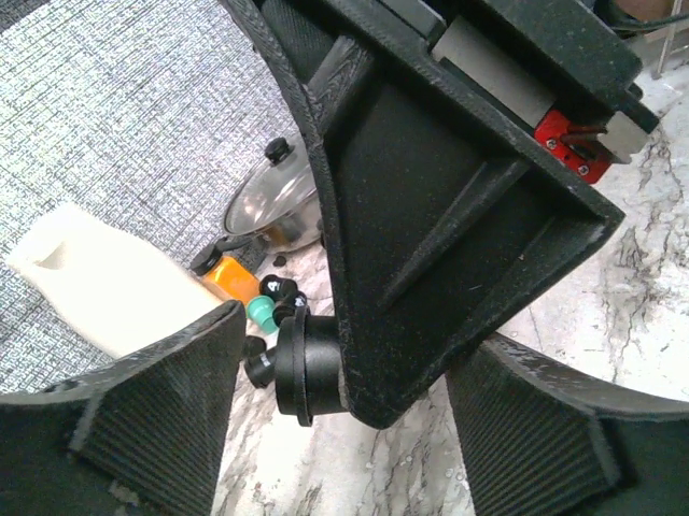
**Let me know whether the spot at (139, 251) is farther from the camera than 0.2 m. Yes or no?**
Yes

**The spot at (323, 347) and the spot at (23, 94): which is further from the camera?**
The spot at (23, 94) is farther.

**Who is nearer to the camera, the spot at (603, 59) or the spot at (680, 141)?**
That's the spot at (603, 59).

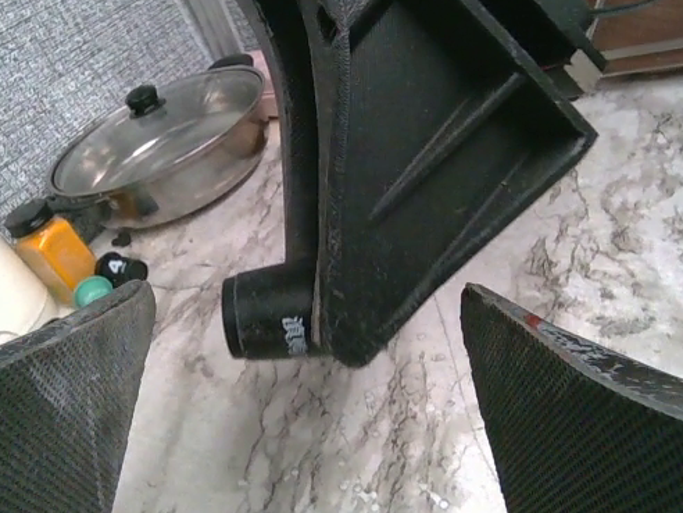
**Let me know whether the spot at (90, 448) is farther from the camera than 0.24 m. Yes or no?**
No

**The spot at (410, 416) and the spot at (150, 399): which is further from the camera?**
The spot at (150, 399) is farther.

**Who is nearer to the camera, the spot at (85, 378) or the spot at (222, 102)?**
That's the spot at (85, 378).

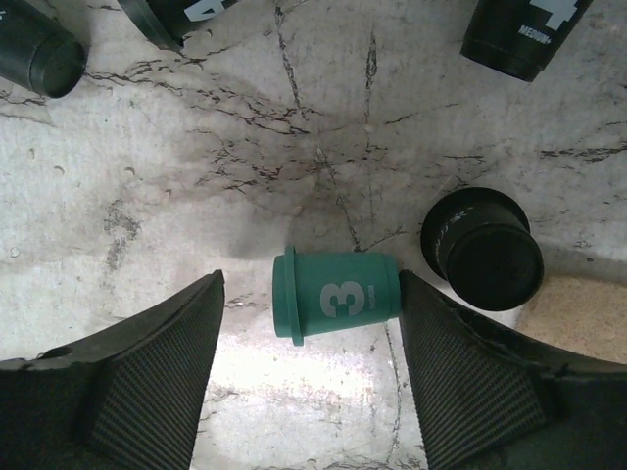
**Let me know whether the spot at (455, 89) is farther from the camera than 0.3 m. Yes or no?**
No

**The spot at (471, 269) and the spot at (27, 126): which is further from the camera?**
The spot at (27, 126) is farther.

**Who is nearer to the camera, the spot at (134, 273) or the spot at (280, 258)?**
That's the spot at (280, 258).

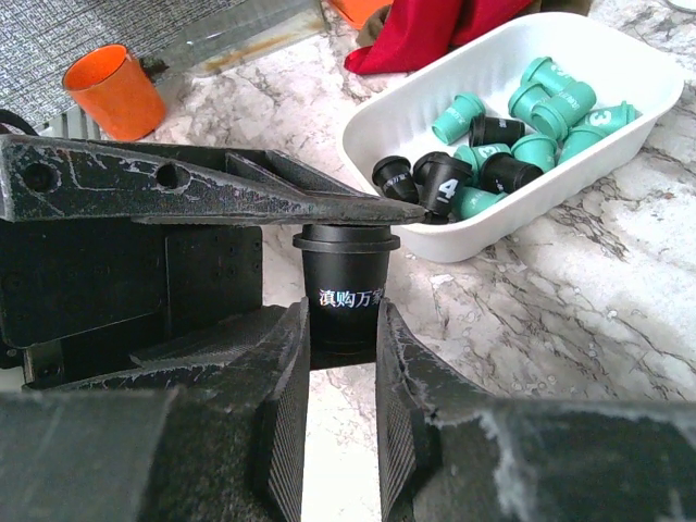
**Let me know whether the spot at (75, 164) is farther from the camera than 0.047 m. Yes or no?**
Yes

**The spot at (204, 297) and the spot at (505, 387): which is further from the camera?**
The spot at (505, 387) is farther.

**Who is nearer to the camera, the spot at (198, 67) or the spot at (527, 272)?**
That's the spot at (527, 272).

